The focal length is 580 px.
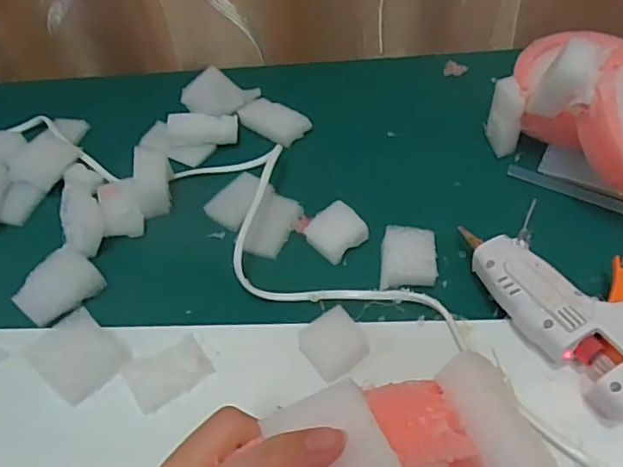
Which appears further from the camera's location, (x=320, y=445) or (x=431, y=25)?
(x=431, y=25)

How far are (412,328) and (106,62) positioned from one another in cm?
48.4

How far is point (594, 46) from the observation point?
0.341 meters

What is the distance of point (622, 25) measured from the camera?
2.116ft

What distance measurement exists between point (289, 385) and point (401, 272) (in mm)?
96

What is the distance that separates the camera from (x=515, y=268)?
1.042ft

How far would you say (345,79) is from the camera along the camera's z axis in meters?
0.504

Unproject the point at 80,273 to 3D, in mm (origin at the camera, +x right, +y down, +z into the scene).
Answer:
(-141, 25, 363)

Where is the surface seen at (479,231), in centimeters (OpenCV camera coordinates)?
(11.2, -0.1, 38.1)

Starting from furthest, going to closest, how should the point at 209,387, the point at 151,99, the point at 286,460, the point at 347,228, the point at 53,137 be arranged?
the point at 151,99
the point at 53,137
the point at 347,228
the point at 209,387
the point at 286,460

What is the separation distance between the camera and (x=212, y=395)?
318mm

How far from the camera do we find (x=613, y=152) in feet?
1.099

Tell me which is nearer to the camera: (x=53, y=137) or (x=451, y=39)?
(x=53, y=137)

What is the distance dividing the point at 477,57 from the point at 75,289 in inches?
14.71

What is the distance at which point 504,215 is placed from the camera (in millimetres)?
387

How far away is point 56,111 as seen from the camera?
19.64 inches

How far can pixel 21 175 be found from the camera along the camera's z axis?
435 mm

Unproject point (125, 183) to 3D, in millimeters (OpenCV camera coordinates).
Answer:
(-128, -34, 408)

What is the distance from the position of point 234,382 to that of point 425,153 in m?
0.225

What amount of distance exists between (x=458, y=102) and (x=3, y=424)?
390 mm

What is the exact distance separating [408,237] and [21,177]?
0.287m

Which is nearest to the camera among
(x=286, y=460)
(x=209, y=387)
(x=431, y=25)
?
(x=286, y=460)
